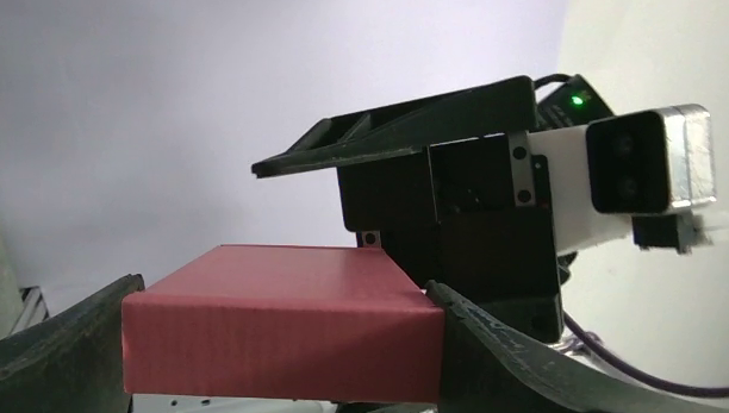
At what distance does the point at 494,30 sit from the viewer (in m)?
0.836

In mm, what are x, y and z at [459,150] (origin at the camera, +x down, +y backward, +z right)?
(-26, -252, 44)

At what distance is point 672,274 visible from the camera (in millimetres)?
1298

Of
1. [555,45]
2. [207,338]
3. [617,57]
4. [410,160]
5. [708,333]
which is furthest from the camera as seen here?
[708,333]

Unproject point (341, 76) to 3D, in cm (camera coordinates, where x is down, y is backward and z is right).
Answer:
(-18.6, -75.0, -3.5)

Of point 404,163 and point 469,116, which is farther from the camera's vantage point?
point 404,163

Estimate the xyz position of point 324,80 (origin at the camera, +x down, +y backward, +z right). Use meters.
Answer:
(-0.180, -0.741, -0.059)

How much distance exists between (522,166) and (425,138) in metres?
0.051

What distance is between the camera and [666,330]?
137.4 cm

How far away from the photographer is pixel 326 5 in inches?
27.96

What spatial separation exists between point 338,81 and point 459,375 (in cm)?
67.4

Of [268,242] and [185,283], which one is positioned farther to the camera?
[268,242]

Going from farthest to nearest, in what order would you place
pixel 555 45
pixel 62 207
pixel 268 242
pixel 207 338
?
pixel 555 45 → pixel 268 242 → pixel 62 207 → pixel 207 338

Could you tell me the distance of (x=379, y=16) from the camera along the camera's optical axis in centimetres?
74.7

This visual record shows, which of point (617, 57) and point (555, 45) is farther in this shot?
point (617, 57)

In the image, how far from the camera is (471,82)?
2.782 feet

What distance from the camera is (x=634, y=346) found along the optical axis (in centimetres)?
135.2

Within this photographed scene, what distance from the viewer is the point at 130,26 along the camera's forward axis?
621 millimetres

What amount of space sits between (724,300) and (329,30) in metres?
1.290

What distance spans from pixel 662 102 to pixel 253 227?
852mm

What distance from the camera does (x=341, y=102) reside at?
76.2 centimetres

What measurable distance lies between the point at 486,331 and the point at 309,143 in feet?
0.507

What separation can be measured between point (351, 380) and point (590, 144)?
0.560 feet
